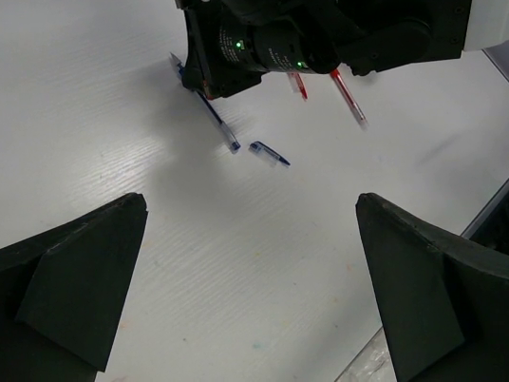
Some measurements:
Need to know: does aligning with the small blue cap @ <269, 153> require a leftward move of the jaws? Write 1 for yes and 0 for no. 0
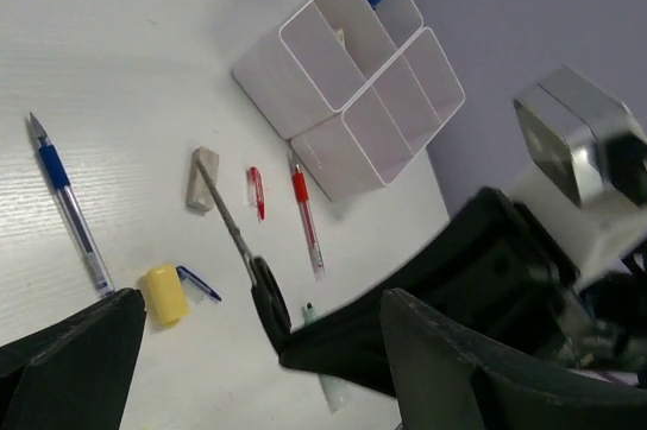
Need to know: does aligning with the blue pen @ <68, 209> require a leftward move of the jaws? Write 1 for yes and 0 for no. 1
